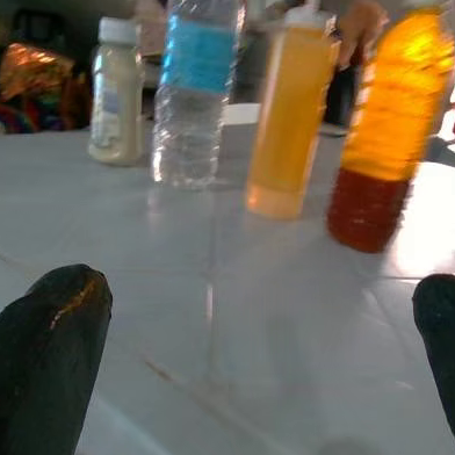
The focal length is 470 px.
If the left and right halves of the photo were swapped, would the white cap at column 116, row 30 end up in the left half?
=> No
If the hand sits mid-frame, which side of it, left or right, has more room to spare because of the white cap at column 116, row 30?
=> Right
